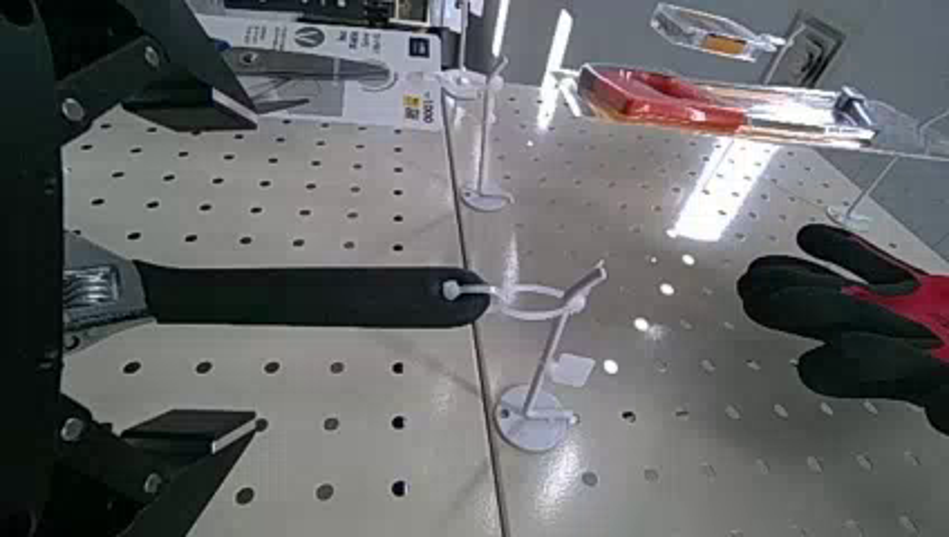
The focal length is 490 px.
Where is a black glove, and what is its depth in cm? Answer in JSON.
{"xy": [862, 316], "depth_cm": 18.5}
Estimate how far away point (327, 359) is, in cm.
23.1
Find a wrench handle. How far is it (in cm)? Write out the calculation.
Location: (292, 296)
Edges: (143, 291), (486, 299)
Size in the image = √((486 - 143)² + (299 - 291)²) = 343 px
True size ≈ 9.8 cm
Distance = focal length × true size / size in the image = 490 × 9.8 / 343 = 14.0 cm
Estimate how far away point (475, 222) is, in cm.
32.6
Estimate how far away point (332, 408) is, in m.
0.213
